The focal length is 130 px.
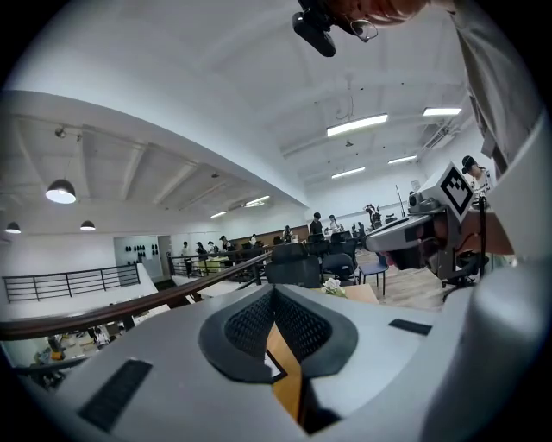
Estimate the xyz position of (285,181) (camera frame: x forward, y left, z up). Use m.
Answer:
(3.034, -0.269, 0.938)

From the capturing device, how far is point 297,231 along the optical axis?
5477mm

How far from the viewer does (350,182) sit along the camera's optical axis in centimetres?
475.3

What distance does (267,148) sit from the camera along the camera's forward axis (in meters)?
2.542

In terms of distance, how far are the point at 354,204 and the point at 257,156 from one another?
444.5 centimetres

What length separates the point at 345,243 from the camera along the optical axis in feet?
5.943

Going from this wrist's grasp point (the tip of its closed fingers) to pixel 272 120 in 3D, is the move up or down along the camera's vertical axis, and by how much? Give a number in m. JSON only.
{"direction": "up", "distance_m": 2.195}

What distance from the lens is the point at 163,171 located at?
2969 mm

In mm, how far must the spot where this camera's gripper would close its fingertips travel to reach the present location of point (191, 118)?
1490

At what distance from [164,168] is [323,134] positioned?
4.475 meters

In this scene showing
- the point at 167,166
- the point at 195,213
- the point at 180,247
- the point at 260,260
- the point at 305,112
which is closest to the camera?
the point at 260,260

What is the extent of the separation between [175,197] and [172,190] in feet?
2.468

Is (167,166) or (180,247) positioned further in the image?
(180,247)

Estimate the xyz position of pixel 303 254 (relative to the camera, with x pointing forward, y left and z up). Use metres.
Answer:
(1.180, -0.275, -0.316)

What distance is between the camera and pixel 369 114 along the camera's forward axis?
86.84 inches

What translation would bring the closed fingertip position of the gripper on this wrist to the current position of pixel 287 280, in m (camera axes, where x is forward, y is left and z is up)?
(0.996, -0.116, -0.493)

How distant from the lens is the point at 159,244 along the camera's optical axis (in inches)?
190.63

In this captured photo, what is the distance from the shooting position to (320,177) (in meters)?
5.007

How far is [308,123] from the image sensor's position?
2.553 metres

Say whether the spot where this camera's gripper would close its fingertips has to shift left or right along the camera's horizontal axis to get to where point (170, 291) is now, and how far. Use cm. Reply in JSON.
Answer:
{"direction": "left", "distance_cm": 67.2}

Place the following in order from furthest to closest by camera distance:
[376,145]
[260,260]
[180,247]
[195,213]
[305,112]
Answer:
[195,213], [180,247], [376,145], [305,112], [260,260]

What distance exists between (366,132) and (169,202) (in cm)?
753.9

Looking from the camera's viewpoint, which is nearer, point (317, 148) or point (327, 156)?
point (317, 148)

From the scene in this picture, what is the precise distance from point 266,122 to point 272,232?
432.8cm

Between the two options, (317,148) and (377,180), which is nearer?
(317,148)

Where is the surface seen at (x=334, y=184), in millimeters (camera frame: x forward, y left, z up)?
(5012, -2512, 1517)

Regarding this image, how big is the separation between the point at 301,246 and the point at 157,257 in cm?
667.5
